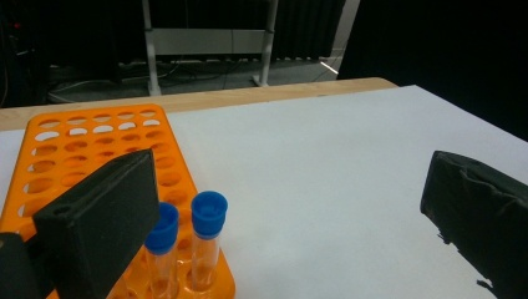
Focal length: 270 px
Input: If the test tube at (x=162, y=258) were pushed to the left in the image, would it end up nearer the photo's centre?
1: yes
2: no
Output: 2
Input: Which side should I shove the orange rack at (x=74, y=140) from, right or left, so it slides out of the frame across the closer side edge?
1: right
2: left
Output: 1
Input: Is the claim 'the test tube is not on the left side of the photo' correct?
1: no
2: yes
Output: 1
